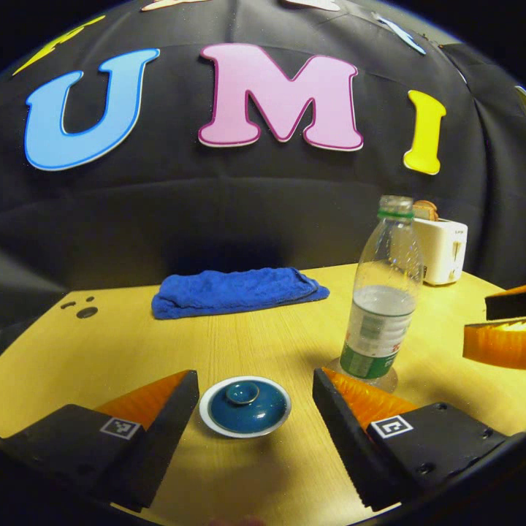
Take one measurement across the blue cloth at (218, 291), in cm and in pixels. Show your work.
Actual span ≈ 33.3 cm
Opposite edges: (153, 298), (316, 281)
Span in the image = √((316 − 153)² + (298 − 281)²) = 164 px
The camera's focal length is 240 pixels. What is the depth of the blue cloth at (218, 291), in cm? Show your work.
Distance = focal length × actual span ÷ span in the image = 240 × 33.3 ÷ 164 = 48.7 cm
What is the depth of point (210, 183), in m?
0.446
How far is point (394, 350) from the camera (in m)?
0.179
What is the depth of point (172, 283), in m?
0.521
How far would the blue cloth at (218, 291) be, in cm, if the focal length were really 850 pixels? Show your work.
Distance = focal length × actual span ÷ span in the image = 850 × 33.3 ÷ 164 = 172.6 cm
